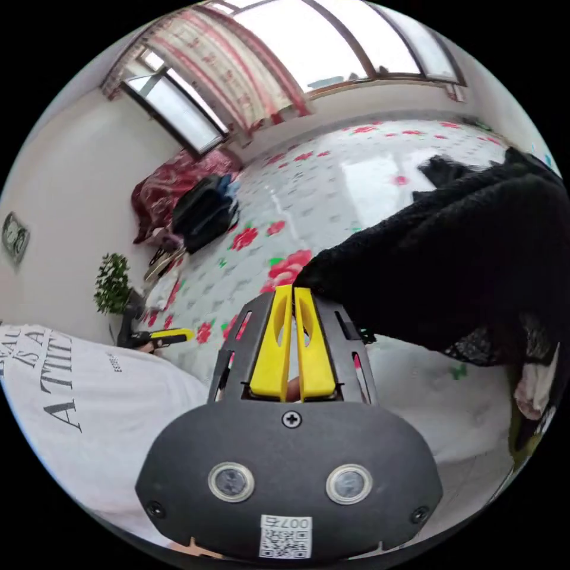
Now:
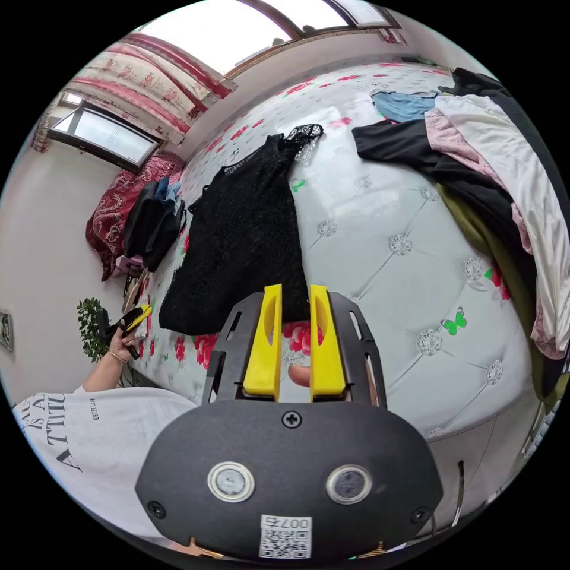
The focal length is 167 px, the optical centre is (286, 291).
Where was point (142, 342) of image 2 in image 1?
[156, 312]
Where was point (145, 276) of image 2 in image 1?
[179, 255]
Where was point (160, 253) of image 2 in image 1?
[204, 240]
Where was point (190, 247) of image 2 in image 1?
[236, 245]
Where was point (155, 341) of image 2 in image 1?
[173, 317]
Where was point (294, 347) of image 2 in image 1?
hidden
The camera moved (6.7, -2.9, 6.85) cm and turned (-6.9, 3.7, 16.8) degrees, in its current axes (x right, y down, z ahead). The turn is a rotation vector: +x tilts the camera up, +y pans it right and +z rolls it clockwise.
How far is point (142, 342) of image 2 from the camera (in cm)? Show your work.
Same point in image 1: (156, 312)
Lens distortion: too large to triangulate
Depth by eye ~ 74.7 cm
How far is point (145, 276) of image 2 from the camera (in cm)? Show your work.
Same point in image 1: (179, 255)
Lens distortion: too large to triangulate
Depth by eye ~ 91.3 cm
